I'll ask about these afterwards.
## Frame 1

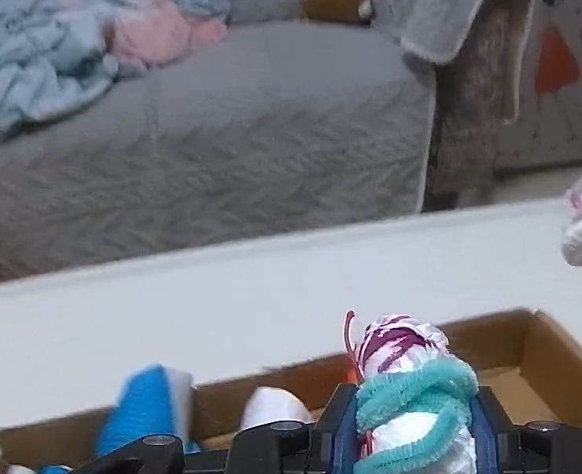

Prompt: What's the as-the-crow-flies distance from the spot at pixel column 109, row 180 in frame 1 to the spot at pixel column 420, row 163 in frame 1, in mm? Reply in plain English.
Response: 612mm or so.

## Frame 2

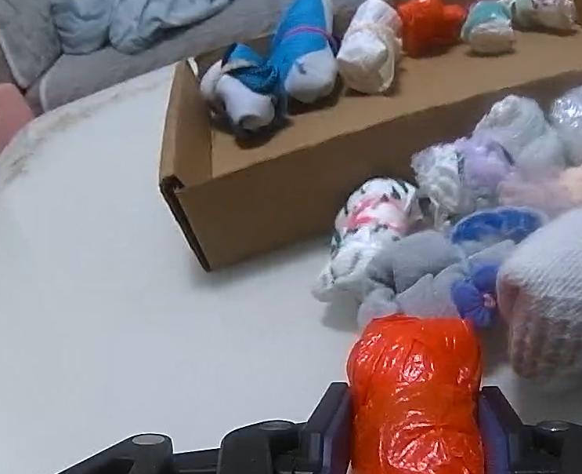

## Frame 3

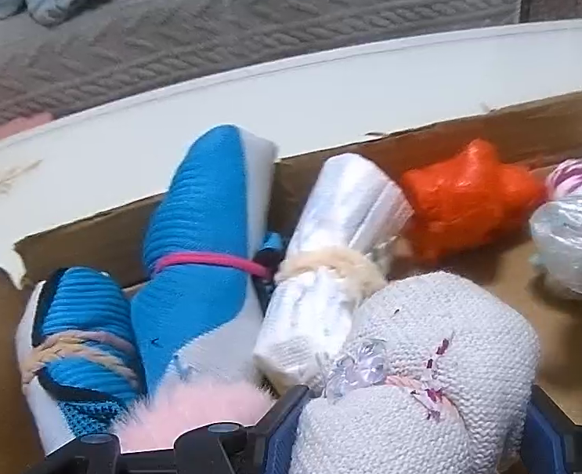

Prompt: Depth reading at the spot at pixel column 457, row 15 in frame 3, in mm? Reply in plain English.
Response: It's roughly 978mm from the lens.

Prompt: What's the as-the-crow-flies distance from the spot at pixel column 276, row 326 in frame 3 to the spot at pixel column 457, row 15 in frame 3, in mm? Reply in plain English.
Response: They're about 960mm apart.

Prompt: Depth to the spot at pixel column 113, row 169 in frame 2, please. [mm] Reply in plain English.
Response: That's 412mm.

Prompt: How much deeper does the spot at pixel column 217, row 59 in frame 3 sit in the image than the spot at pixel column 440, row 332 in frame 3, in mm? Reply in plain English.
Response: It's 868mm deeper.

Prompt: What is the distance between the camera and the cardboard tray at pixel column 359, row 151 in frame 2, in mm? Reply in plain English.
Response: Depth: 238mm.

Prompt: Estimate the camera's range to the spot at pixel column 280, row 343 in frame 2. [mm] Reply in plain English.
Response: Around 212mm.

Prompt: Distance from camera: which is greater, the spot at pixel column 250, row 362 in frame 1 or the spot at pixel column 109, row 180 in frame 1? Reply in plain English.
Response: The spot at pixel column 109, row 180 in frame 1, by depth.

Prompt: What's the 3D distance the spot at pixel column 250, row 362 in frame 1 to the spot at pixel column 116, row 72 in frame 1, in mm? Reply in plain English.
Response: It comes to 938mm.

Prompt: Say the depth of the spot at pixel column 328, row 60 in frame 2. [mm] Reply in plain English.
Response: I'd estimate 368mm.

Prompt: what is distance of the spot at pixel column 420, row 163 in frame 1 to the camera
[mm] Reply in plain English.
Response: It's 1161mm away.

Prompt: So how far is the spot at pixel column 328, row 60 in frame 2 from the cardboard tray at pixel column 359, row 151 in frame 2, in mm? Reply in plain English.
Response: My estimate is 153mm.

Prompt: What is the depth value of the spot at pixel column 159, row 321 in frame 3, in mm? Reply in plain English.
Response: The spot at pixel column 159, row 321 in frame 3 sits about 180mm away.

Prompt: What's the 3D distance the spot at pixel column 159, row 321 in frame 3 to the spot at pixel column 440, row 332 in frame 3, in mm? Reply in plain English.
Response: Around 94mm, point to point.

